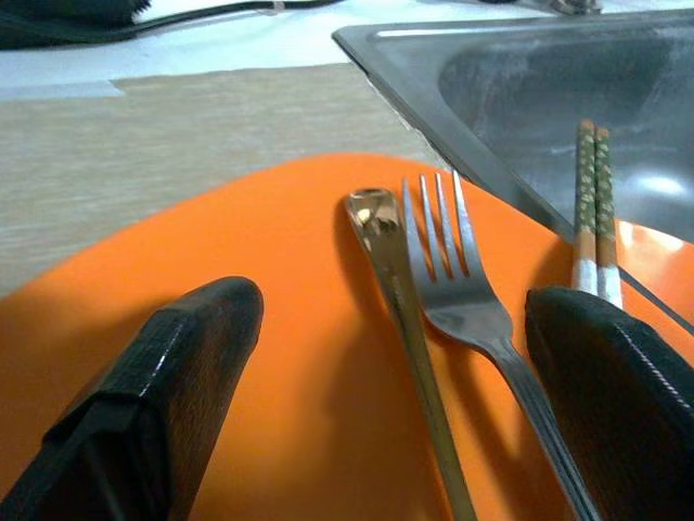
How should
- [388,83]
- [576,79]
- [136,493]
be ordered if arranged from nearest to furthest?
1. [136,493]
2. [388,83]
3. [576,79]

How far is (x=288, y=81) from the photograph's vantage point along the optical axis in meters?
0.266

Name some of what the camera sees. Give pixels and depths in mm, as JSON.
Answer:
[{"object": "spoon", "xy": [396, 282], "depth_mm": 136}]

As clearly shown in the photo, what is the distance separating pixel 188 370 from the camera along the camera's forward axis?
2.69 inches

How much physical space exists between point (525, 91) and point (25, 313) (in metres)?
0.400

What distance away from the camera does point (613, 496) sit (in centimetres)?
6.9

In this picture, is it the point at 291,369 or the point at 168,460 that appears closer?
the point at 168,460

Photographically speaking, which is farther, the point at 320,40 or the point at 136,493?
the point at 320,40

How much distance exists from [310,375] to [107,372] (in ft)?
0.198

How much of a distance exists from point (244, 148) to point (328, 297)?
109 millimetres

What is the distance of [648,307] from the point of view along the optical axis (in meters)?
0.135

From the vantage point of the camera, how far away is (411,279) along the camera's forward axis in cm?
13.7

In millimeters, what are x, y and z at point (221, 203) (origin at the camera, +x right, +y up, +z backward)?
(-45, 20, -157)

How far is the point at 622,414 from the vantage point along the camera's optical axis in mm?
68

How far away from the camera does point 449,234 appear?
0.147 meters

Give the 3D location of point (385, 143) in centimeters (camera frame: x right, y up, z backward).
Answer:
(1.9, 5.9, -22.3)

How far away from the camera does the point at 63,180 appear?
0.603ft
